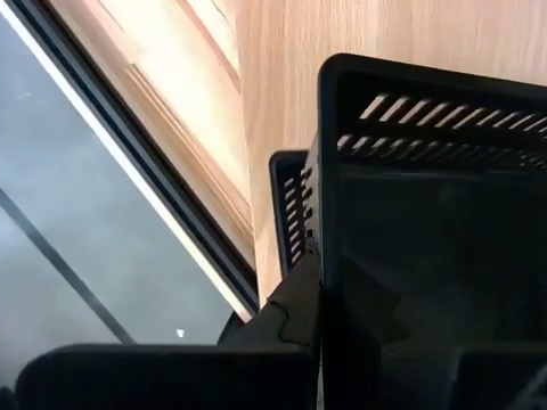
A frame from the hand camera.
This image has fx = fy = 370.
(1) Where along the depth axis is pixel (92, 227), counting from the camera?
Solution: ~1555 mm
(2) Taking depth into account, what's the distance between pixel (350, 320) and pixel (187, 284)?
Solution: ~1524 mm
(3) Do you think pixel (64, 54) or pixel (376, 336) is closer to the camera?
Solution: pixel (376, 336)
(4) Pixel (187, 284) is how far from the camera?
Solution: ~1522 mm
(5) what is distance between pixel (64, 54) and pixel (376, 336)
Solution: ~340 mm
